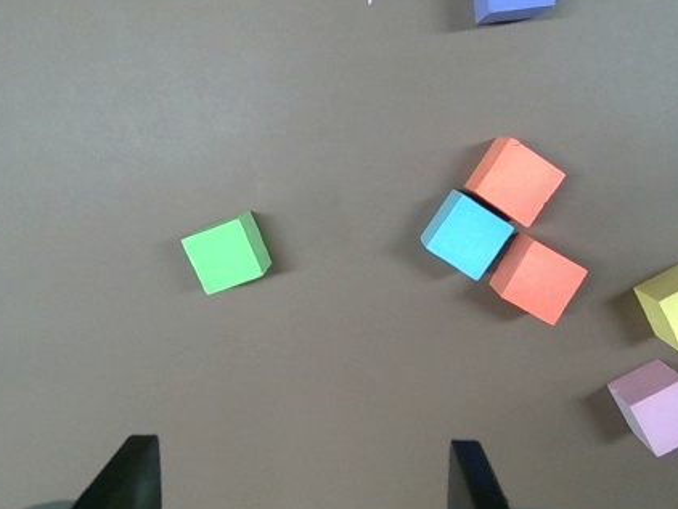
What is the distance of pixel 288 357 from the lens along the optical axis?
0.675 meters

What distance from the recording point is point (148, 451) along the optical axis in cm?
14.7

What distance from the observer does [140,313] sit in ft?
2.207

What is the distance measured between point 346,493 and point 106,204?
410 mm

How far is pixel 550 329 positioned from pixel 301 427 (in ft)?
0.948

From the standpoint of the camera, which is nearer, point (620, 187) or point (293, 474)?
point (620, 187)

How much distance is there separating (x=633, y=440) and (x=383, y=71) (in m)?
0.479

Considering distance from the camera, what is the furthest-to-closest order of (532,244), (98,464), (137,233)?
1. (98,464)
2. (137,233)
3. (532,244)

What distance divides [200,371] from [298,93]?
315 mm

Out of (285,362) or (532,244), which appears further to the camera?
(285,362)

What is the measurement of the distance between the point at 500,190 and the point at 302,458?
36.3 cm

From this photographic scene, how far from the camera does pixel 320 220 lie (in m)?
0.648

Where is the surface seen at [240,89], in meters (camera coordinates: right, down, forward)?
(-0.100, -0.168, 0.629)

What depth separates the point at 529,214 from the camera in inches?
22.80

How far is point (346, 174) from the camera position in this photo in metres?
0.639

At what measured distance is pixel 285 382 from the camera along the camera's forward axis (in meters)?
0.680

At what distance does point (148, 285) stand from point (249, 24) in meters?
0.290

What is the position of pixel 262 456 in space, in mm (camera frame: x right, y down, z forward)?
(-85, 225, 695)

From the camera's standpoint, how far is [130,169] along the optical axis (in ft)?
2.122

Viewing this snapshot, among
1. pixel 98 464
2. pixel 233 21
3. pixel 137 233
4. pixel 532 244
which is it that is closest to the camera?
pixel 532 244

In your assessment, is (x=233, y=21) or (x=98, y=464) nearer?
(x=233, y=21)

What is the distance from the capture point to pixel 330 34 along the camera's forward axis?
24.25 inches

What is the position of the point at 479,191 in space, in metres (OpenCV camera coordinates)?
(0.130, -0.058, 0.577)
